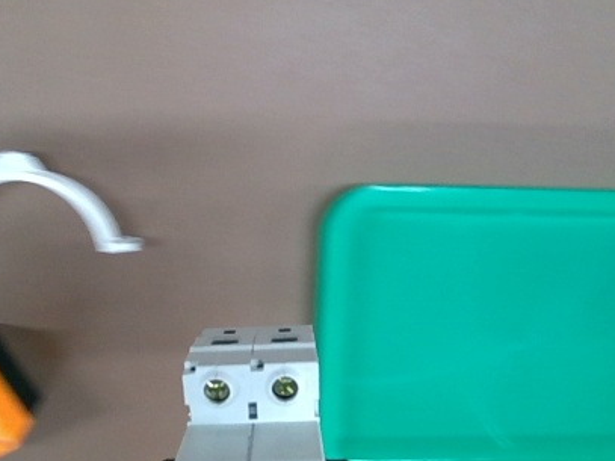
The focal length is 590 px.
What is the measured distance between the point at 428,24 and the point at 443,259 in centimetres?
16.7

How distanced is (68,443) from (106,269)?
6.05 inches

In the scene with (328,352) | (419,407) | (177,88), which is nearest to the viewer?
(177,88)

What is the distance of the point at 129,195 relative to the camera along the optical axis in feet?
1.368

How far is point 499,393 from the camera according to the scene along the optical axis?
1.575 ft

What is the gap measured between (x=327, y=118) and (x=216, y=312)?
0.541 ft

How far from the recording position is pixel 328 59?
40.8 centimetres

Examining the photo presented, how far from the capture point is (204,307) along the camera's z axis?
441 mm

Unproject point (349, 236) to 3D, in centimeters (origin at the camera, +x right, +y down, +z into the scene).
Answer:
(2.9, 0.5, 41.3)

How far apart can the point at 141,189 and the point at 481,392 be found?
1.033 feet

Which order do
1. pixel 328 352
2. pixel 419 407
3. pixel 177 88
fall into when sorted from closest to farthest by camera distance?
1. pixel 177 88
2. pixel 328 352
3. pixel 419 407

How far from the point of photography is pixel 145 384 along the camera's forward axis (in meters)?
0.451

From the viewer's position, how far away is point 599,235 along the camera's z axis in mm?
454

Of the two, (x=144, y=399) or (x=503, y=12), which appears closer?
(x=503, y=12)

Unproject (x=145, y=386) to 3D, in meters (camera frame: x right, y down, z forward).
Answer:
(-0.128, 0.123, 0.451)

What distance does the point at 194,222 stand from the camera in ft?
1.396

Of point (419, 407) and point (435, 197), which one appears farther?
point (419, 407)

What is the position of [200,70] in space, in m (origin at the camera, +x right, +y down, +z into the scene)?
(-0.073, -0.108, 0.402)

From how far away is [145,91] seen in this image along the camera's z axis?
40.2 cm

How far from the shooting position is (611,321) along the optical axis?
473mm

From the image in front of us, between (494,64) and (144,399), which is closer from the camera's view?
(494,64)

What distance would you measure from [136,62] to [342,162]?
15.6 centimetres

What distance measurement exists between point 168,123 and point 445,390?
301 millimetres
